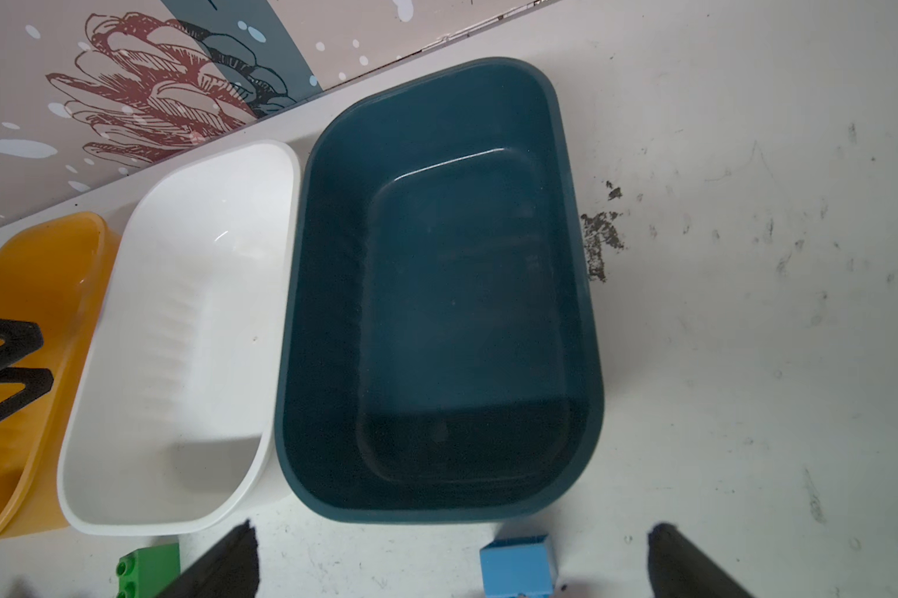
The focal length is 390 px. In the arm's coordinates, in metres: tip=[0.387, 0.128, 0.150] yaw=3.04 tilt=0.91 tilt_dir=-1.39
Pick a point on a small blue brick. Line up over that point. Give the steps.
Small blue brick: pixel (517, 566)
Going straight down, the gripper lands at: (511, 523)
Gap right in the image ≈ -0.006 m
Gap up in the image ≈ -0.019 m
Image right, in the arm's axes = (cos(yaw), sin(yaw)) = (cos(3.04), sin(3.04)) = (-0.995, 0.101)
Image up, in the arm's axes = (-sin(yaw), cos(yaw)) = (-0.101, -0.995)
Move = gap right × image right + gap up × image up = -0.006 × (-0.995, 0.101) + (-0.019) × (-0.101, -0.995) = (0.008, 0.018) m
Target = tip + move = (0.387, 0.128) + (0.008, 0.018) = (0.395, 0.146) m
Length of the move = √(0.008² + 0.018²) = 0.01970 m
Lined up to begin with (within 0.02 m)? 0.01970 < 0.02, so yes
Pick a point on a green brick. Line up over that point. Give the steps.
Green brick: pixel (146, 574)
Going straight down, the gripper lands at: (511, 523)
Gap right in the image ≈ -0.247 m
Gap up in the image ≈ -0.033 m
Image right, in the arm's axes = (cos(yaw), sin(yaw)) = (cos(3.04), sin(3.04)) = (-0.995, 0.101)
Image up, in the arm's axes = (-sin(yaw), cos(yaw)) = (-0.101, -0.995)
Move = gap right × image right + gap up × image up = -0.247 × (-0.995, 0.101) + (-0.033) × (-0.101, -0.995) = (0.249, 0.008) m
Target = tip + move = (0.387, 0.128) + (0.249, 0.008) = (0.636, 0.136) m
Length of the move = √(0.249² + 0.008²) = 0.249 m
Lined up to begin with (within 0.02 m)? 0.249 ≥ 0.02, so no
